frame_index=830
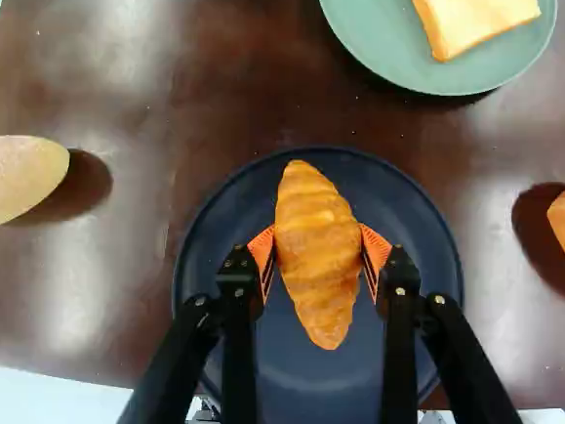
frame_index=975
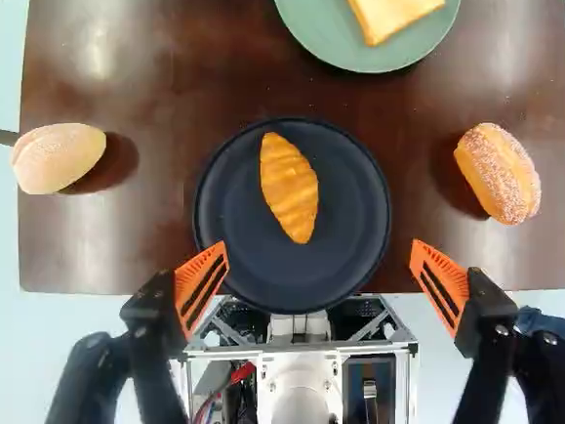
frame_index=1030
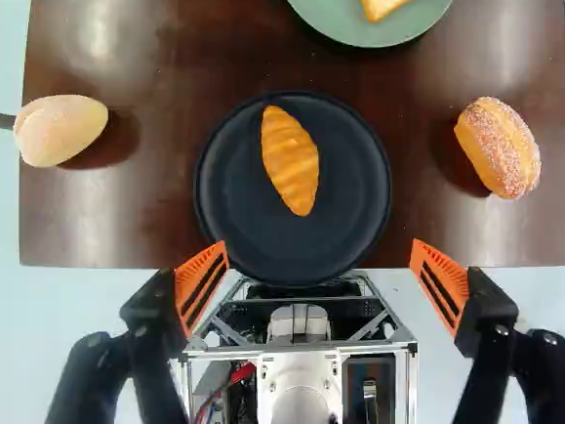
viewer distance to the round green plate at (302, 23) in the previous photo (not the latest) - 12.2 inches
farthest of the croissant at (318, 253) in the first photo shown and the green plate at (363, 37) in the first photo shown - the green plate
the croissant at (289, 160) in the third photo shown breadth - 2.7 inches
